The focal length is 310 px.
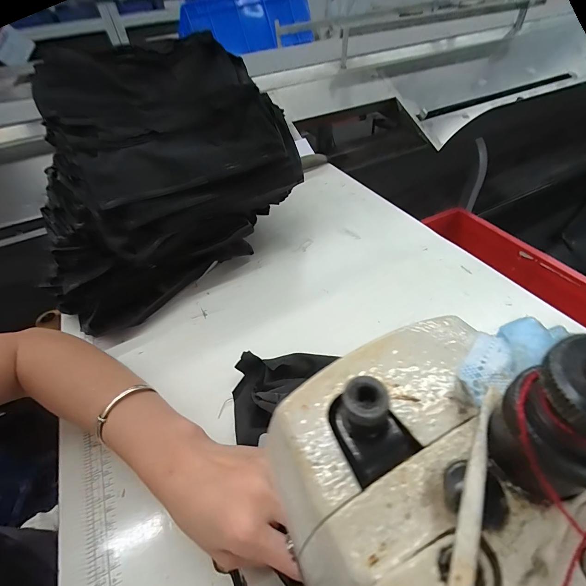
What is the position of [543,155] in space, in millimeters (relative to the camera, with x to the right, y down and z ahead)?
(1332, -733, 1650)

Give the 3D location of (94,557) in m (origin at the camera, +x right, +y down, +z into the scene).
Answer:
(-0.149, 0.199, 0.233)

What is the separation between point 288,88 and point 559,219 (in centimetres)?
157.4

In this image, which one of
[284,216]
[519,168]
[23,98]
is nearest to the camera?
[284,216]

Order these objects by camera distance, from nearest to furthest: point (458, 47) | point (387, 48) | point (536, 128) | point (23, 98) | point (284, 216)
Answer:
1. point (284, 216)
2. point (23, 98)
3. point (387, 48)
4. point (458, 47)
5. point (536, 128)

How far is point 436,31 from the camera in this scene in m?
1.185

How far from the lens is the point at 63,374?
0.847ft

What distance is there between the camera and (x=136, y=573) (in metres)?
0.224

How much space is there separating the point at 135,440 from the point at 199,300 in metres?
0.212

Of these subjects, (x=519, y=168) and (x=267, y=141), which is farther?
(x=519, y=168)

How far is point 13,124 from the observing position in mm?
805

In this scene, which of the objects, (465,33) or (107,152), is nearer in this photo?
(107,152)

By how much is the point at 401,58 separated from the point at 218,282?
1.146 metres

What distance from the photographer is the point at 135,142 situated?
38.1 centimetres

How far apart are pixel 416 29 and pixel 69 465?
1.545 m

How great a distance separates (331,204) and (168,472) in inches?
19.82

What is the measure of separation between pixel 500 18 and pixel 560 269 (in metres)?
1.187

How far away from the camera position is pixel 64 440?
27.3 centimetres

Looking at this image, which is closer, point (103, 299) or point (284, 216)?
point (103, 299)

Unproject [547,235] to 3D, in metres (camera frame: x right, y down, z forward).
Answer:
(1.377, -0.311, 1.678)

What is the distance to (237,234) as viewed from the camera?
41.4cm

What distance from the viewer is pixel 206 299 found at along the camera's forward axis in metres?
0.420

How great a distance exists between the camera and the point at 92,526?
0.247m
